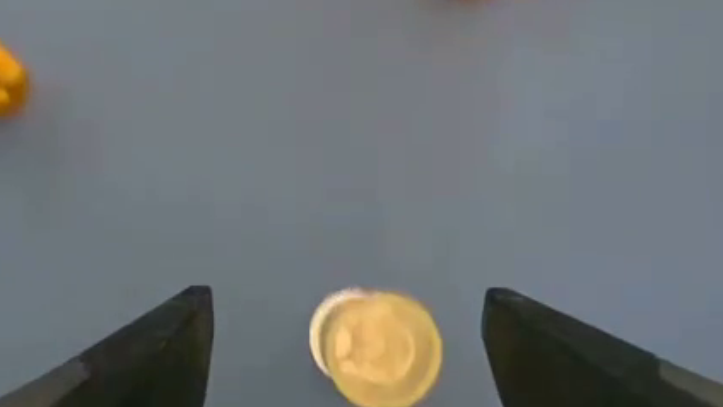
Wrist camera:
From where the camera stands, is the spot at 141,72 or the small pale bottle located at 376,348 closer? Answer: the small pale bottle located at 376,348
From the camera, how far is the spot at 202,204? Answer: 16.8 cm.
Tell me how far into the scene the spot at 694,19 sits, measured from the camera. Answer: Somewhere near 20.0 cm.
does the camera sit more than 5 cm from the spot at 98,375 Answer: Yes
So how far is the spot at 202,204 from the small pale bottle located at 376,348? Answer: Roughly 8.3 cm in a straight line.
